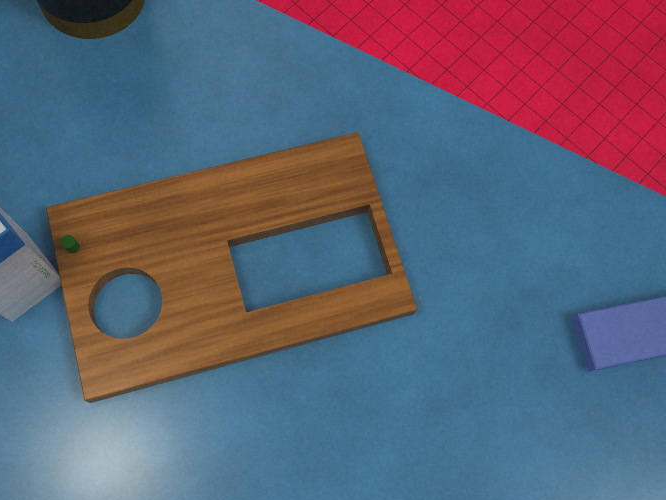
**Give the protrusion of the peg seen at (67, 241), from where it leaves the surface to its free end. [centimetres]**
0.9

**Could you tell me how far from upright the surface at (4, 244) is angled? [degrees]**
0

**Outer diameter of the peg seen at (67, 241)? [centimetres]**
0.7

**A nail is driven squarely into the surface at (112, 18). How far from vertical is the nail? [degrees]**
89

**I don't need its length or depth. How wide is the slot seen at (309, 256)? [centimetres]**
3.9

